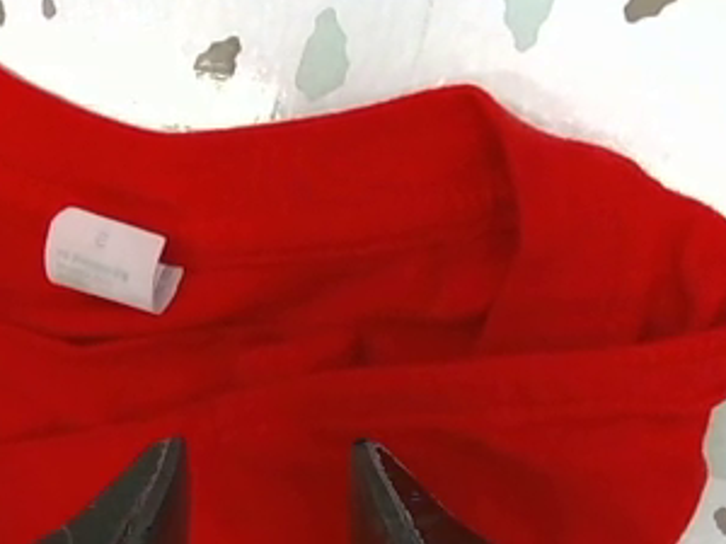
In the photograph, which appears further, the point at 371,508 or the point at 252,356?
the point at 252,356

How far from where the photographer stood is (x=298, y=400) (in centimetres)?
17.3

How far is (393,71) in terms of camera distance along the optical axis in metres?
0.188

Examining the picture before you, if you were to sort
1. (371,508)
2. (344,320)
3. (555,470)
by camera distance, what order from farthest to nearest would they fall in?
(344,320) > (555,470) > (371,508)

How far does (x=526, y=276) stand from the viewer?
0.566 feet

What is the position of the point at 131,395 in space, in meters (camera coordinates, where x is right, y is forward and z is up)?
(-0.047, 0.189, -0.025)

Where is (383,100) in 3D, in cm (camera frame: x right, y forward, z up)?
(0.4, 18.8, 3.3)

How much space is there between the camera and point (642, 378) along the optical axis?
160 millimetres

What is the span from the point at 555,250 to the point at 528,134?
2.1 centimetres

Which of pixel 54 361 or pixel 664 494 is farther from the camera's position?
pixel 54 361

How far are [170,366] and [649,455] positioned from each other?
9.1 cm

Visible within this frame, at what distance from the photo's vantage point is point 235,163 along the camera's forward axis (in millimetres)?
182

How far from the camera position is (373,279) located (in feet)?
0.591

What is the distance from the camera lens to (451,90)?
17.5 centimetres

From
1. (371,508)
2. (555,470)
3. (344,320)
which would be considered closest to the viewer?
(371,508)

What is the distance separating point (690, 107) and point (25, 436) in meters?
0.146

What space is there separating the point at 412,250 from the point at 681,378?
0.169ft

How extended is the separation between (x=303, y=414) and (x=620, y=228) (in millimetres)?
65

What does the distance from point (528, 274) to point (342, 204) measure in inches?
1.41

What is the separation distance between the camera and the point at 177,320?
0.599 feet

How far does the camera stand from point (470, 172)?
7.00 inches

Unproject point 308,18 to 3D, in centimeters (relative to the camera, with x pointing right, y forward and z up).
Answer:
(-1.1, 18.9, 4.9)
